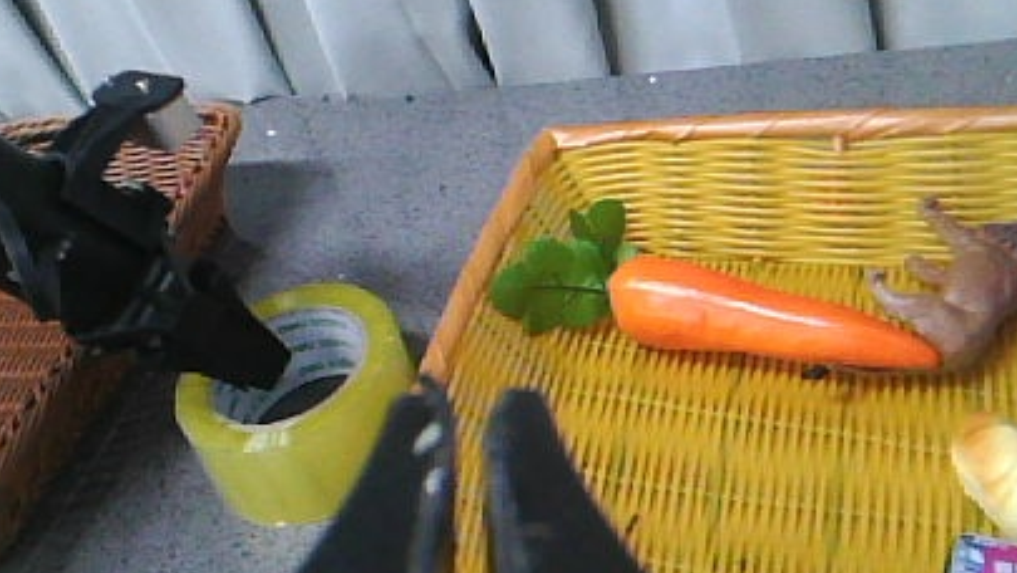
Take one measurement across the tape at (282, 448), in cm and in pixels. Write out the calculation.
Real size ≈ 10.9 cm
Opposite edges: (215, 484), (393, 317)
Size in the image = √((393 - 215)² + (484 - 317)²) = 244 px
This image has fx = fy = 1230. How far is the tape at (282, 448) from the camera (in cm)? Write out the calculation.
Depth = focal length × real size / size in the image = 1230 × 10.9 / 244 = 54.9 cm
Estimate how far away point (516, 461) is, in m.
0.096
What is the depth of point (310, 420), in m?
0.531
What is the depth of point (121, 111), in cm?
54.4
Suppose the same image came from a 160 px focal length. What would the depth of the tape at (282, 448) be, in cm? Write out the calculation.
Depth = focal length × real size / size in the image = 160 × 10.9 / 244 = 7.1 cm
